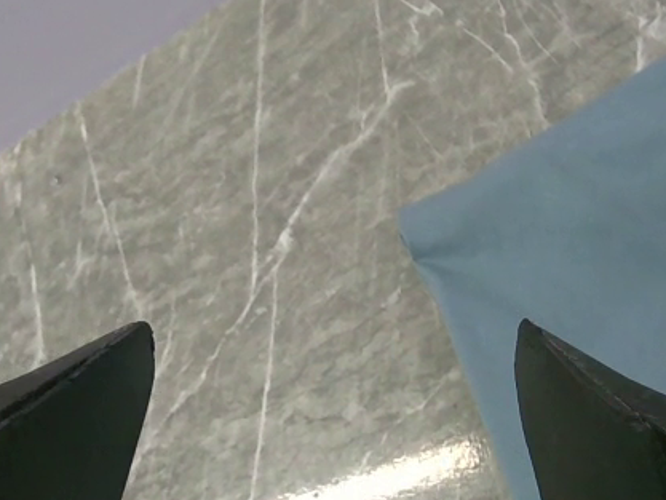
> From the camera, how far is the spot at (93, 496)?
0.116 metres
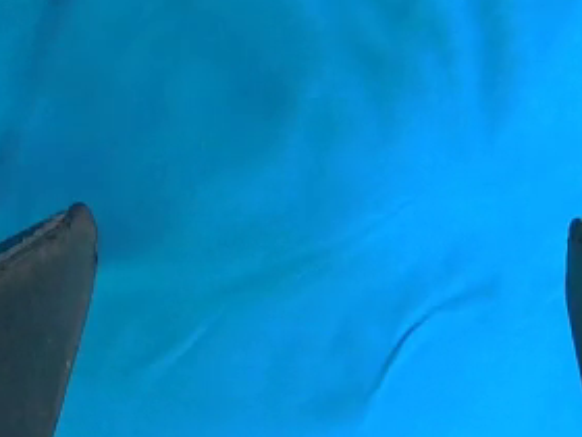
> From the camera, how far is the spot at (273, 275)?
0.272 metres
